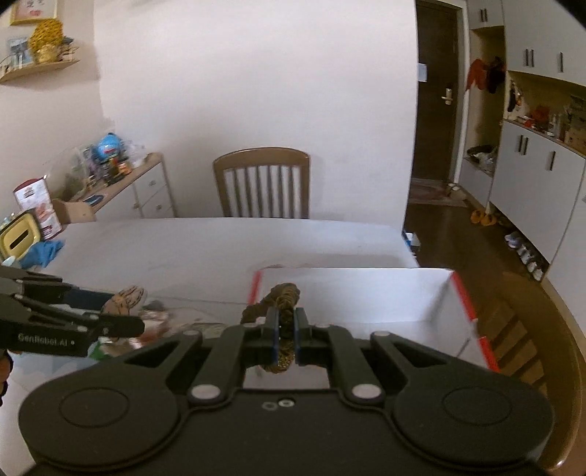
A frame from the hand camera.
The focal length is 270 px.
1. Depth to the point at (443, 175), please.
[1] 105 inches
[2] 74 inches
[1]
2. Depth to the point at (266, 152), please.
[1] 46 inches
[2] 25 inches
[1]
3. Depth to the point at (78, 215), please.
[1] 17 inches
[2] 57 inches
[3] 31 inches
[3]
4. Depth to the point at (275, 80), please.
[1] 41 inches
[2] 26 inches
[1]
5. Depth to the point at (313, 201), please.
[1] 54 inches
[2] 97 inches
[1]
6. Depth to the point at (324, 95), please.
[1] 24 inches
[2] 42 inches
[2]
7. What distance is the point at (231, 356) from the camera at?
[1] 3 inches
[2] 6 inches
[1]
